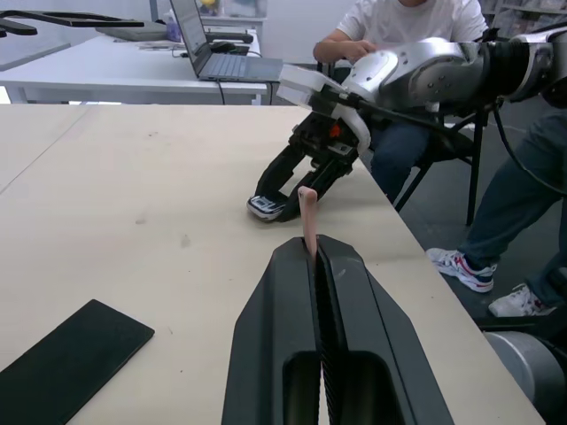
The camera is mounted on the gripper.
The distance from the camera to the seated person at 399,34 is 104.3 cm.
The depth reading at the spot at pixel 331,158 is 31.9 cm.
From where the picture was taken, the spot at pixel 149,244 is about 29.3 cm away.
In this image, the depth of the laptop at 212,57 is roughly 117.1 cm.
